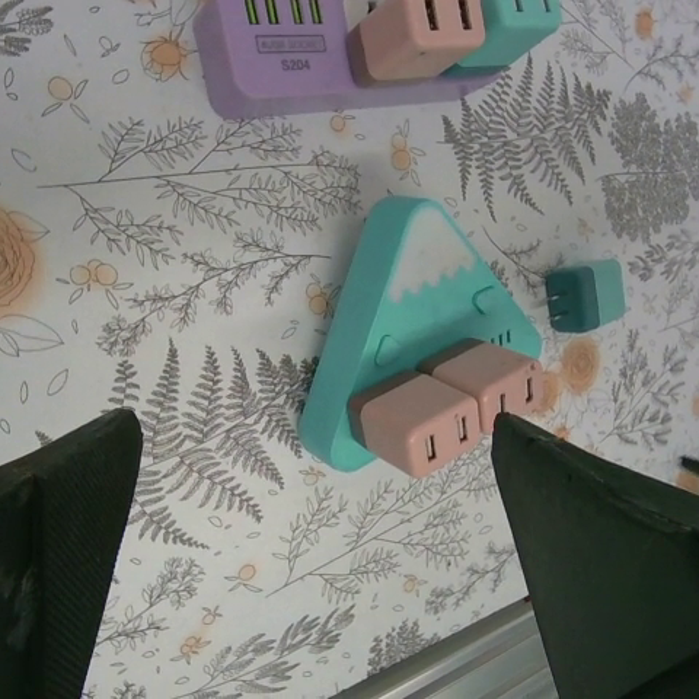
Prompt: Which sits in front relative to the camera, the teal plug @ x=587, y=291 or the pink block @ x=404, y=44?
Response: The pink block.

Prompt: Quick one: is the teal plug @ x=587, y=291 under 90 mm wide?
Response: Yes.

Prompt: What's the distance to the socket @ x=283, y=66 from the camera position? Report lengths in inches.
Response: 9.7 in.

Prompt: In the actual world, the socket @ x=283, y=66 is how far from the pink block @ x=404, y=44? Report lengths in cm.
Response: 5.2 cm.

